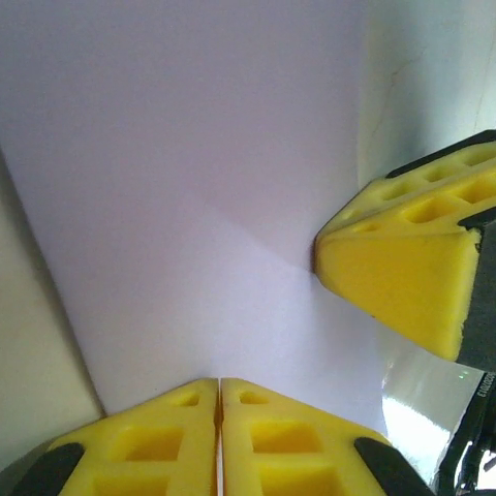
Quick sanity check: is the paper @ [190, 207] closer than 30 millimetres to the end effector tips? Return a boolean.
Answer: false
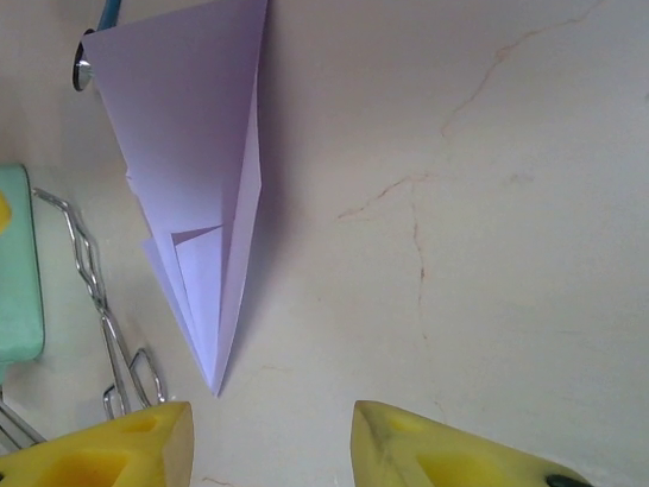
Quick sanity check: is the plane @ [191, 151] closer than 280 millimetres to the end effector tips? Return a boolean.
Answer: true
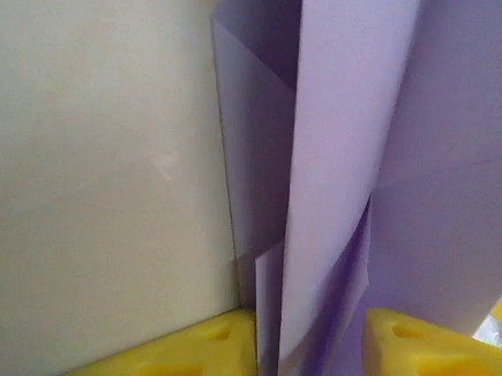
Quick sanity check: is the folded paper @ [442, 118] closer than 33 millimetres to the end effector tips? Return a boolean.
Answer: false
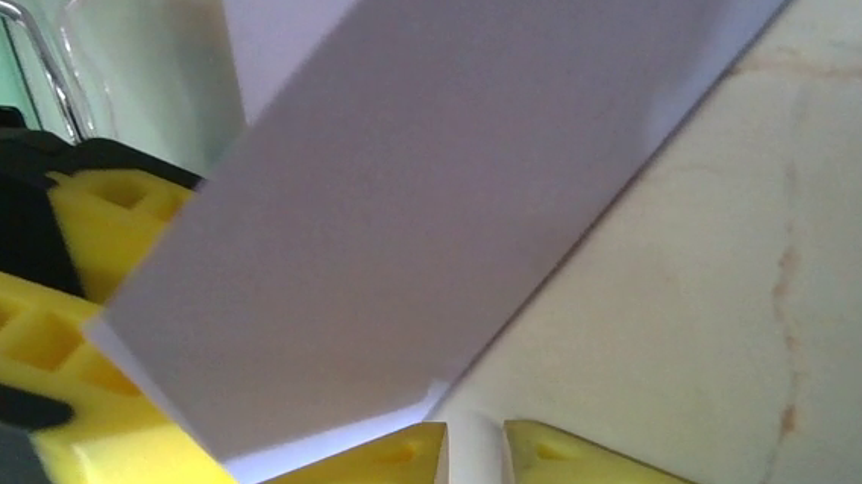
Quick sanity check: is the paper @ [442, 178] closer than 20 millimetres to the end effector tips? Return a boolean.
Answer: false
